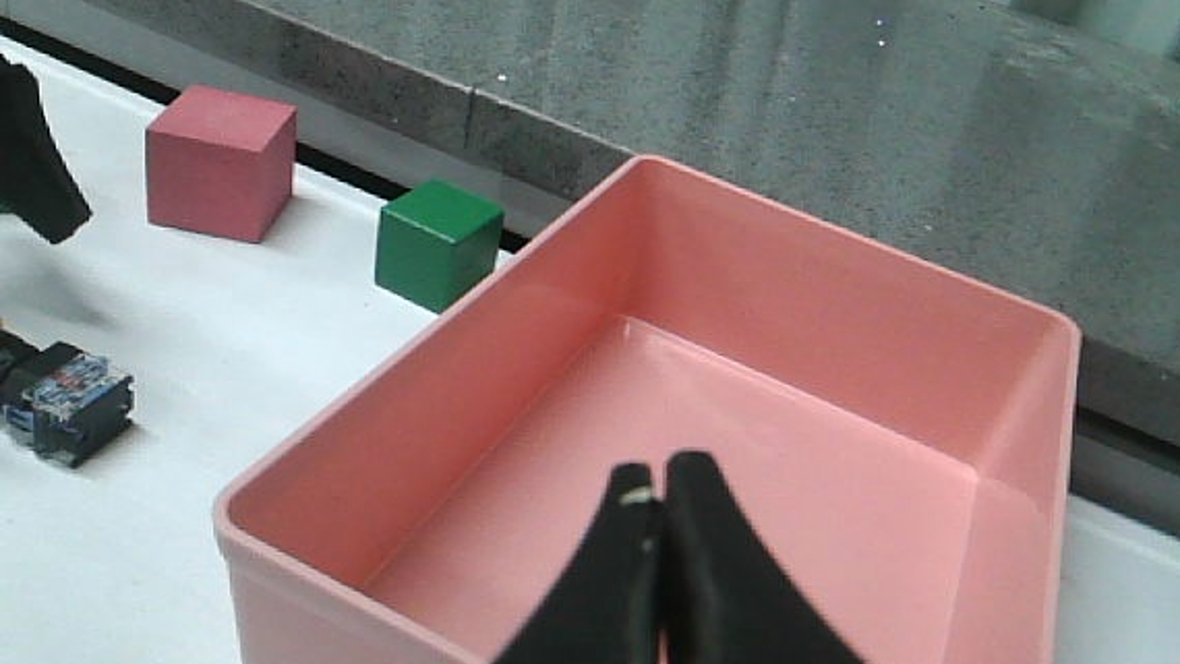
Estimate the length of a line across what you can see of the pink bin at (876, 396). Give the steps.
Real span ≈ 29.6 cm
Edges: (255, 466), (1067, 466)
Span in the image = 1067 − 255 = 812 px
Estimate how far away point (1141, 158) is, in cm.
75.6
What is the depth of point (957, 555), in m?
0.483
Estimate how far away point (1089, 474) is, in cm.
54.8
